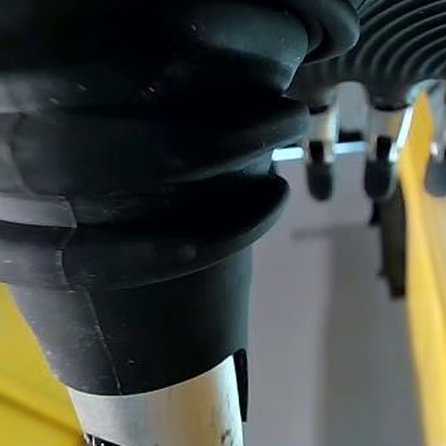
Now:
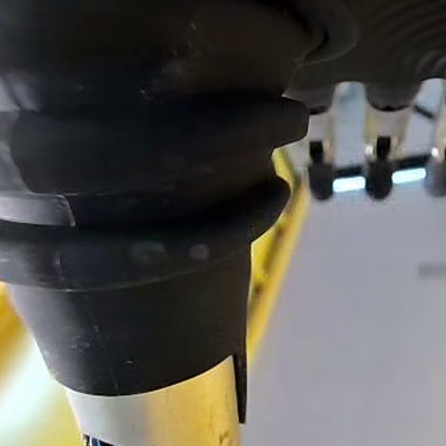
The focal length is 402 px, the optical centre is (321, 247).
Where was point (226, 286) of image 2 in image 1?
on the gripper
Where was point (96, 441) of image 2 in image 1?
on the gripper
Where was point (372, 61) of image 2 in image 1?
on the gripper
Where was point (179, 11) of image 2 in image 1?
on the gripper
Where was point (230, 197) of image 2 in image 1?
on the gripper
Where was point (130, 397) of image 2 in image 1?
on the gripper
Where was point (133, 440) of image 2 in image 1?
on the gripper
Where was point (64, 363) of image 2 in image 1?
on the gripper
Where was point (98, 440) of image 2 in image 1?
on the gripper
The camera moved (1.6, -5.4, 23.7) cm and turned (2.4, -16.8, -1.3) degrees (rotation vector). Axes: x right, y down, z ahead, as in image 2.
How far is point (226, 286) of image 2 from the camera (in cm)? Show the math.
In image 1: it moves with the camera, so can't triangulate
Depth ≈ 6.8 cm
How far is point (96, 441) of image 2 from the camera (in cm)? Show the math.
In image 1: it moves with the camera, so can't triangulate
Depth ≈ 7.2 cm
